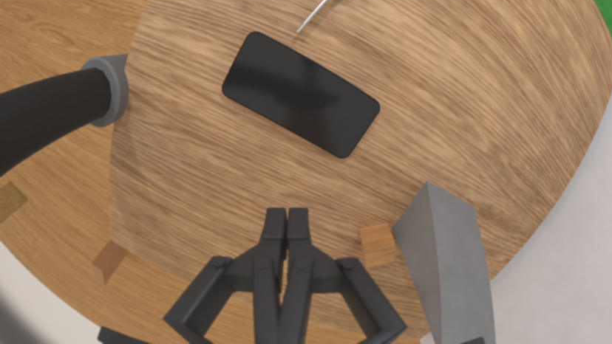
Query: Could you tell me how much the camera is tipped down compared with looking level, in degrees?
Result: 64
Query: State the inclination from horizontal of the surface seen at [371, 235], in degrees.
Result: 90
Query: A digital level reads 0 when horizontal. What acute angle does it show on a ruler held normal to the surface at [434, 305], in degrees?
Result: 0
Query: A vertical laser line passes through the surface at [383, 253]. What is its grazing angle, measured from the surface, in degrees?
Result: 90
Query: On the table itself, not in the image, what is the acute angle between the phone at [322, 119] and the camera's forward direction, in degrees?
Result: 62
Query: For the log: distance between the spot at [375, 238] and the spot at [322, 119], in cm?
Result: 15.8
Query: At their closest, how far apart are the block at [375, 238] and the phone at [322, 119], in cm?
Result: 10.5
